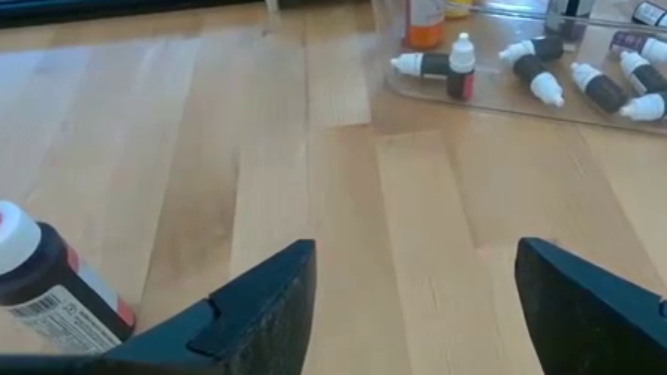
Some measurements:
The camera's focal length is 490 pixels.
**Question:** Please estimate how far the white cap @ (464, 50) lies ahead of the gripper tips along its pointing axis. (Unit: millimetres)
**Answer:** 240 mm ahead.

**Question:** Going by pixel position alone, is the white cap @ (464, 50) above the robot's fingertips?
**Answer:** Yes.

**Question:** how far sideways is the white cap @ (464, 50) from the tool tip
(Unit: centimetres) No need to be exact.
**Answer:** It comes to 5 cm right.

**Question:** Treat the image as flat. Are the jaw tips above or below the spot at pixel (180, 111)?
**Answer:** The jaw tips appear below the spot at pixel (180, 111) in the image.

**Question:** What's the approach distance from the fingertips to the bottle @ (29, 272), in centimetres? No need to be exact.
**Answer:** The bottle @ (29, 272) is 6 cm ahead.

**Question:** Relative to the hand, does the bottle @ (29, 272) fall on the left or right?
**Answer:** Easy: left.

